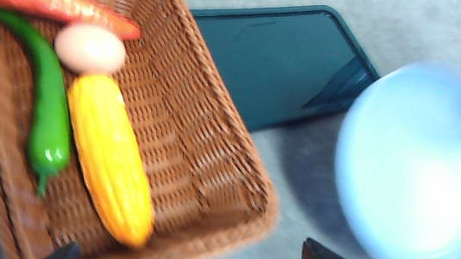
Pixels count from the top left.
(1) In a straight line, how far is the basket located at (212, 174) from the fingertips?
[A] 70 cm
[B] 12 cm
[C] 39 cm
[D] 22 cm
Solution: [D]
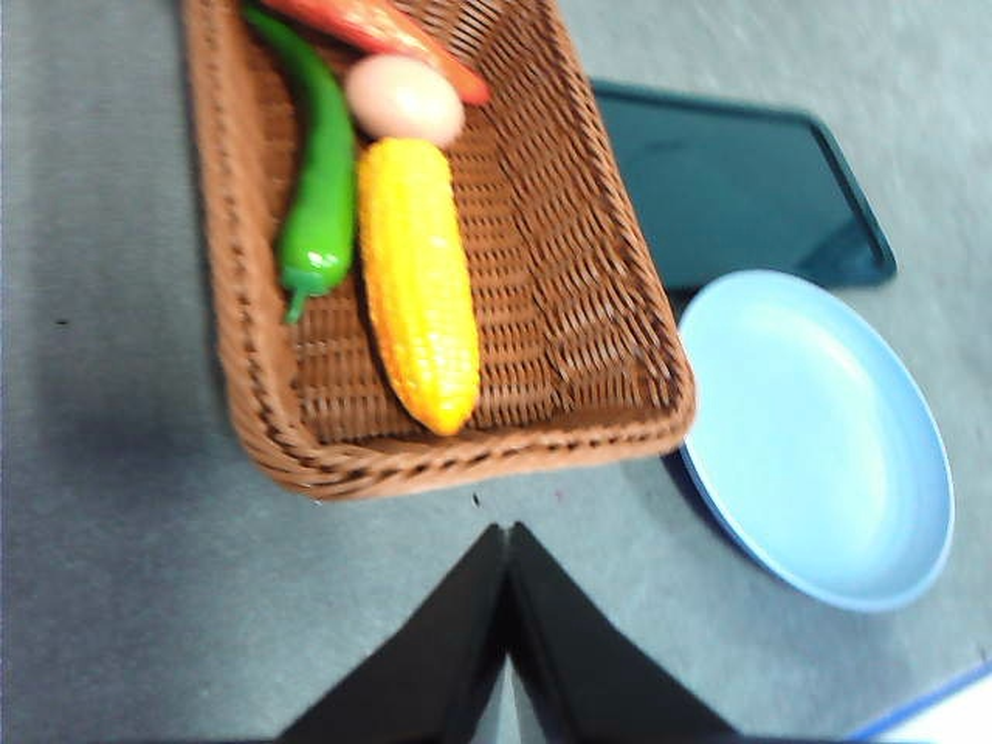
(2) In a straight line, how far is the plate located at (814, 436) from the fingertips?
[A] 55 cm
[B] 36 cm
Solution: [B]
